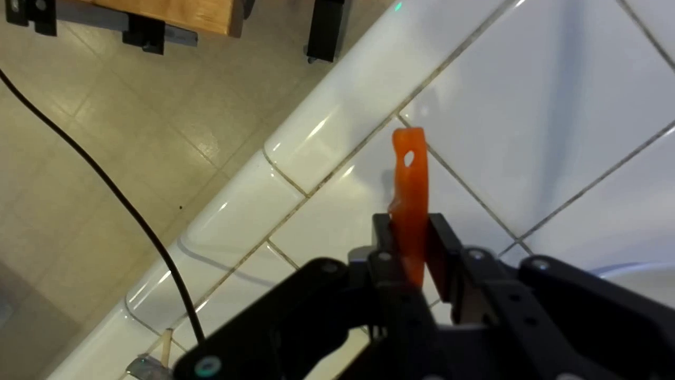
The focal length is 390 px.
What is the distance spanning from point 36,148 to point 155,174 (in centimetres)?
39.9

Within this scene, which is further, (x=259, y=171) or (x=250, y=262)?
(x=250, y=262)

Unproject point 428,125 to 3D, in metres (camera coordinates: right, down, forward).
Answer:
(0.048, -0.036, 0.208)

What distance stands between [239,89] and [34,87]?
0.70 meters

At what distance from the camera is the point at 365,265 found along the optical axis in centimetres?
13.1

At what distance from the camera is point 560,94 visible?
0.20 m

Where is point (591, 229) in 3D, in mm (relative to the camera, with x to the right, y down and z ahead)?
(139, 21, 214)

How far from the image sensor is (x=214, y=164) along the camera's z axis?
1262mm

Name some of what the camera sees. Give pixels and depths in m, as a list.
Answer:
- orange handle [412,196]: 0.154 m

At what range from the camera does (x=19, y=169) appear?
1.32 meters

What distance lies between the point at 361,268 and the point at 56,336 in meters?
1.89

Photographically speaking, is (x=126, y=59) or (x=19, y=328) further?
(x=19, y=328)

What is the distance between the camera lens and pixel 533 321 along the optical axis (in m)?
0.09

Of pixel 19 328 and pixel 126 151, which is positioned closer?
pixel 126 151

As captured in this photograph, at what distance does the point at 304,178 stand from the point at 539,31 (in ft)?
0.47

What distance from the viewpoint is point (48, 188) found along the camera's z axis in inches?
52.57

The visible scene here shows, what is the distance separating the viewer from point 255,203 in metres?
0.24

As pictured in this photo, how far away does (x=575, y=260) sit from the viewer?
221mm
